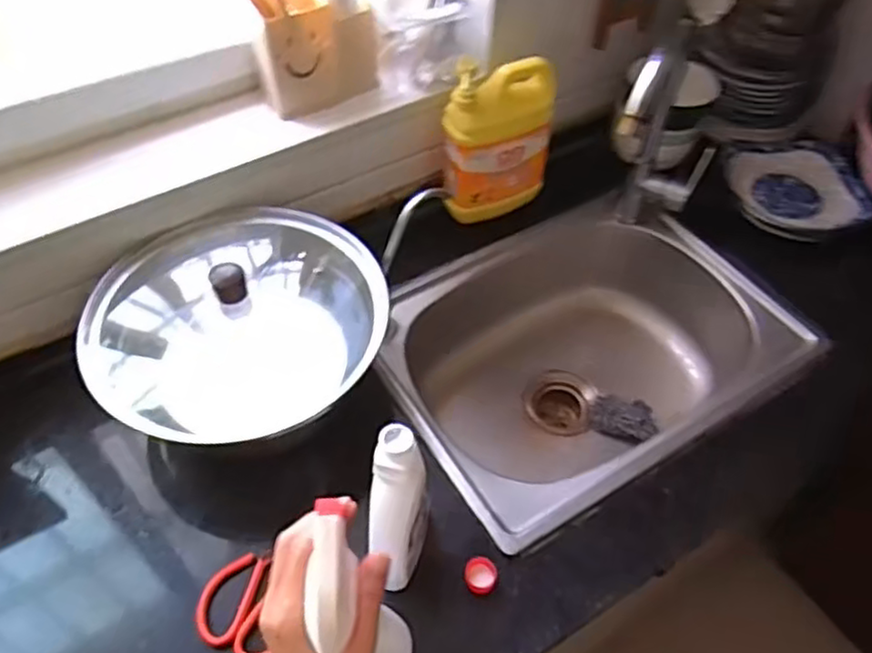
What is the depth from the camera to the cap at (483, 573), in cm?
71.3
